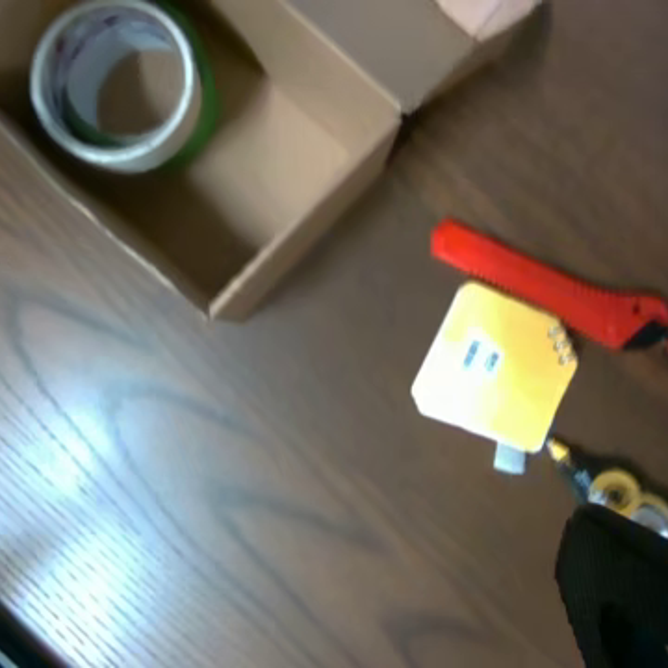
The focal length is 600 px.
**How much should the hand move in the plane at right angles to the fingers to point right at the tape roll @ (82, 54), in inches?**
4.4 to the left; 2.9 up

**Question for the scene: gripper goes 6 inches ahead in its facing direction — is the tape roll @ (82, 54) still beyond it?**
Yes

